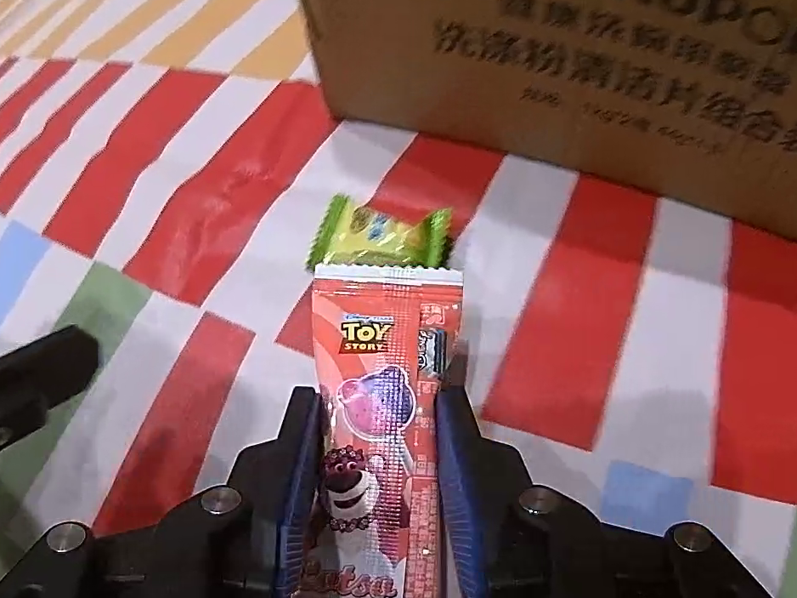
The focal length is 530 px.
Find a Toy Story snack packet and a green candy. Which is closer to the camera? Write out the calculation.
Toy Story snack packet: pixel (379, 441), depth ≈ 11.1 cm
Green candy: pixel (383, 232), depth ≈ 16.7 cm
Comparison: 11.1 < 16.7
Answer: Toy Story snack packet
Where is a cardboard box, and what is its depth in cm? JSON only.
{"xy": [617, 15], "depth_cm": 12.3}
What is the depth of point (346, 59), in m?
0.184
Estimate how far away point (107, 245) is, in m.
0.197
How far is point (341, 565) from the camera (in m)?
0.099
